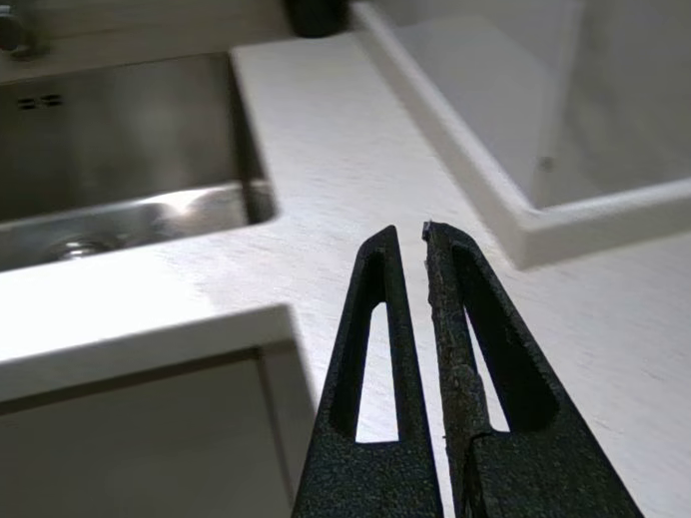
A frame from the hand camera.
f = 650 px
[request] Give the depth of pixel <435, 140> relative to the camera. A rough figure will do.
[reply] Looks like 61 cm.
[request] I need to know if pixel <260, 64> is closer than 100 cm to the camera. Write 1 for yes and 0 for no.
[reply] 1
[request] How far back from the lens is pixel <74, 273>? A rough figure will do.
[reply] 51 cm or so.
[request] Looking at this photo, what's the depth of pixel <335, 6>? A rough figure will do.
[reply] Roughly 80 cm from the viewpoint.
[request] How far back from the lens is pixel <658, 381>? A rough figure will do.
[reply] Looks like 40 cm.
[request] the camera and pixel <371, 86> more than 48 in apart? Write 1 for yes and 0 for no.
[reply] 0
